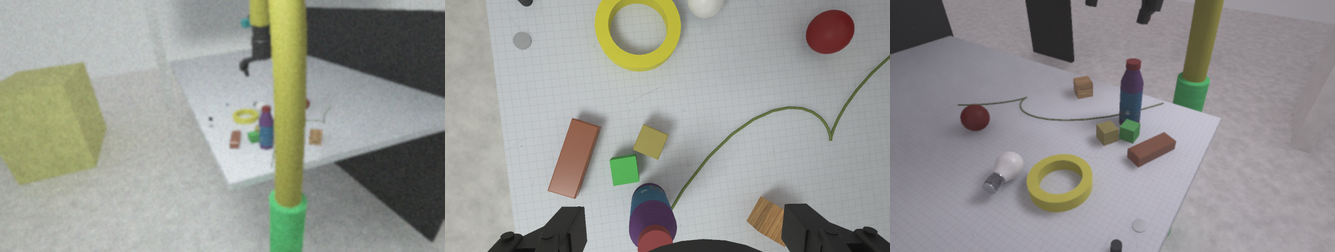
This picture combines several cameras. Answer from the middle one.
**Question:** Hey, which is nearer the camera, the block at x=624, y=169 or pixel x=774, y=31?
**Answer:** The block at x=624, y=169

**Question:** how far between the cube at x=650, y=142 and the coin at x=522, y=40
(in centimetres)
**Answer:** 21 cm

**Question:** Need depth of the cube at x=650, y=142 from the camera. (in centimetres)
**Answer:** 34 cm

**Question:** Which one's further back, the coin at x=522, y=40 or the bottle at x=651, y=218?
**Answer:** The coin

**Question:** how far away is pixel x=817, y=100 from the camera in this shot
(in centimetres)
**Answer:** 40 cm

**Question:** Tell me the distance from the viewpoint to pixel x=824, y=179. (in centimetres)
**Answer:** 40 cm

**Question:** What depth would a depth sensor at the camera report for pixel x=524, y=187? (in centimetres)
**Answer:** 36 cm

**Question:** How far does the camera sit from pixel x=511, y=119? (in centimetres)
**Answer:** 36 cm

